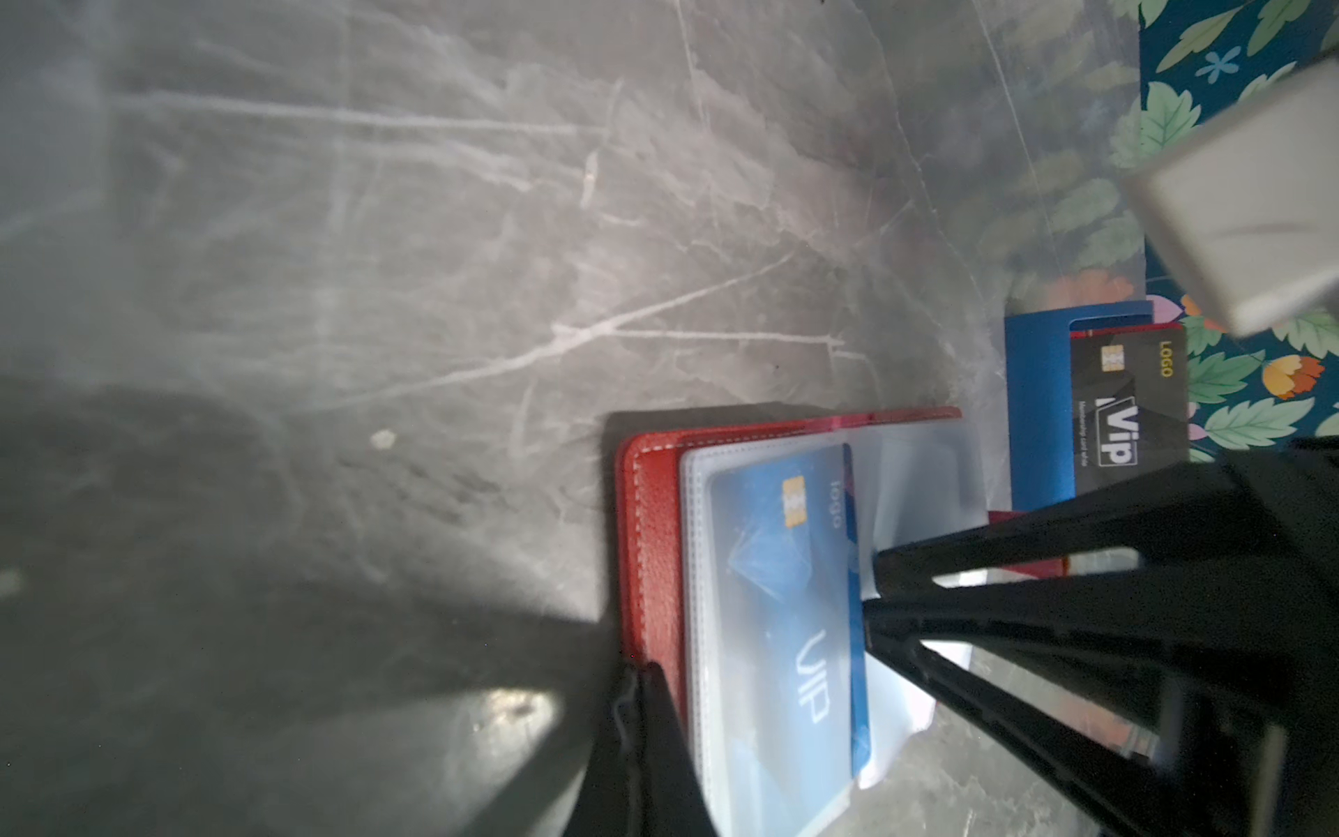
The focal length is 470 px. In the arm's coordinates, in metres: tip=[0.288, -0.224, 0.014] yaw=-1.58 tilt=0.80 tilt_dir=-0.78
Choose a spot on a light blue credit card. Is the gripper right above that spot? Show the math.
Light blue credit card: at (782, 594)
Spot straight below the gripper: (643, 676)
Error right in the picture ≈ 0.030 m
Error up in the picture ≈ 0.013 m
Picture right, in the arm's axes = (cos(yaw), sin(yaw)) = (cos(-1.58), sin(-1.58)) = (-0.009, -1.000)
Picture up, in the arm's axes = (-sin(yaw), cos(yaw)) = (1.000, -0.009)
Move = error right × picture right + error up × picture up = 0.030 × (-0.009, -1.000) + 0.013 × (1.000, -0.009) = (0.013, -0.030) m
Goal = tip + move = (0.288, -0.224) + (0.013, -0.030) = (0.301, -0.254) m
Length of the move = √(0.013² + (-0.030)²) = 0.033 m
Lined up (within 0.02 m)? 0.033 ≥ 0.02, so no
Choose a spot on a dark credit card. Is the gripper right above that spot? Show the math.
Dark credit card: at (1131, 406)
Spot straight below the gripper: (643, 676)
Error right in the picture ≈ 0.249 m
Error up in the picture ≈ 0.064 m
Picture right, in the arm's axes = (cos(yaw), sin(yaw)) = (cos(-1.58), sin(-1.58)) = (-0.009, -1.000)
Picture up, in the arm's axes = (-sin(yaw), cos(yaw)) = (1.000, -0.009)
Move = error right × picture right + error up × picture up = 0.249 × (-0.009, -1.000) + 0.064 × (1.000, -0.009) = (0.062, -0.250) m
Goal = tip + move = (0.288, -0.224) + (0.062, -0.250) = (0.350, -0.474) m
Length of the move = √(0.062² + (-0.250)²) = 0.258 m
Lined up (within 0.02 m)? 0.258 ≥ 0.02, so no
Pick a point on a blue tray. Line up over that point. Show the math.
Blue tray: at (1037, 406)
Spot straight below the gripper: (643, 676)
Error right in the picture ≈ 0.224 m
Error up in the picture ≈ 0.065 m
Picture right, in the arm's axes = (cos(yaw), sin(yaw)) = (cos(-1.58), sin(-1.58)) = (-0.009, -1.000)
Picture up, in the arm's axes = (-sin(yaw), cos(yaw)) = (1.000, -0.009)
Move = error right × picture right + error up × picture up = 0.224 × (-0.009, -1.000) + 0.065 × (1.000, -0.009) = (0.063, -0.225) m
Goal = tip + move = (0.288, -0.224) + (0.063, -0.225) = (0.351, -0.449) m
Length of the move = √(0.063² + (-0.225)²) = 0.234 m
Lined up before moving (within 0.02 m)? 0.234 ≥ 0.02, so no
